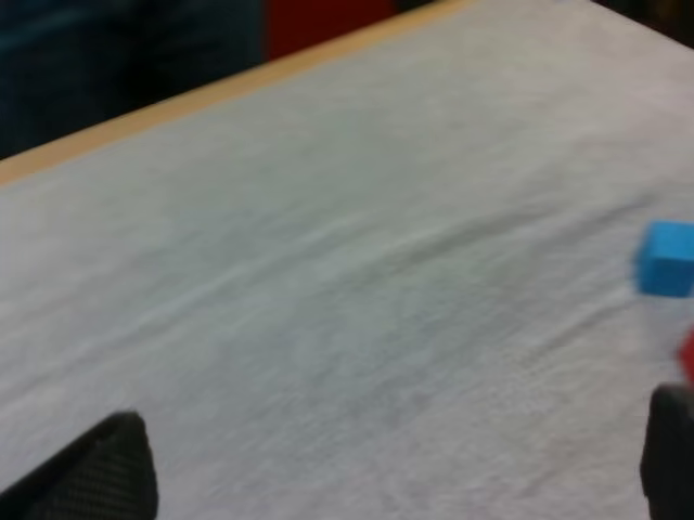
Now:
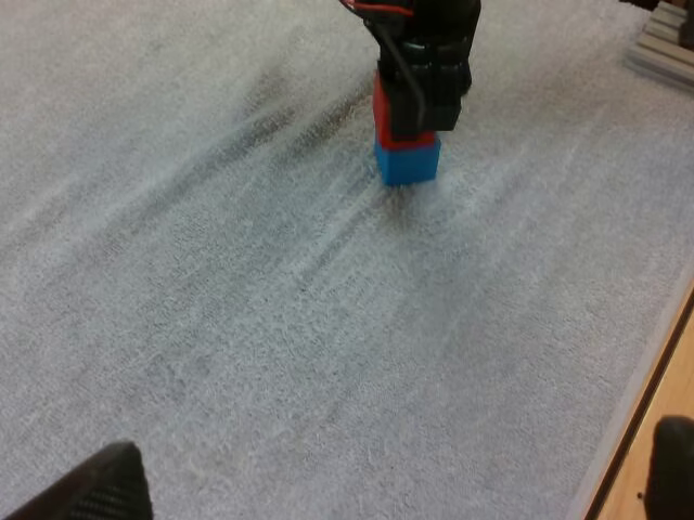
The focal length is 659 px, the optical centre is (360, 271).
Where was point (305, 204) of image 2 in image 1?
[553, 286]
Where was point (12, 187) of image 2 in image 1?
[309, 211]
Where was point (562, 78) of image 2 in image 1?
out of view
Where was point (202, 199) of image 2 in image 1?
[459, 259]
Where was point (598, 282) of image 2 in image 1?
out of view
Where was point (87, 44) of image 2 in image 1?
[396, 114]
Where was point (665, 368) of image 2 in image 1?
out of view
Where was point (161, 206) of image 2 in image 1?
[422, 255]
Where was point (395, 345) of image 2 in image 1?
[615, 442]
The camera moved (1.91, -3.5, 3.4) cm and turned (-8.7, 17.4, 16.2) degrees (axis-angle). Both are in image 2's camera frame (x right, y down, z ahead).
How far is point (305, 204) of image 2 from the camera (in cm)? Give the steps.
In image 1: (553, 286)
Lens distortion: small
With the camera's turn undone = (553, 286) rotated by (8.7, -17.4, -16.2) degrees = (334, 162)
Shift in y = 162 - 204 = -42 px
Pixels from centre = 162 - 271 = -109 px
Depth = (focal length · move down - pixels from centre · move ahead) / shift = (659 · (-3.5) - (-109) · 3.4) / (-42) = (-2306.5 - (-370.6)) / (-42) = -1935.9 / (-42) = 46.1 cm
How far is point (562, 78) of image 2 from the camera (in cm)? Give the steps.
In image 1: out of view, so can't triangulate
Estimated depth ≈ 53.2 cm
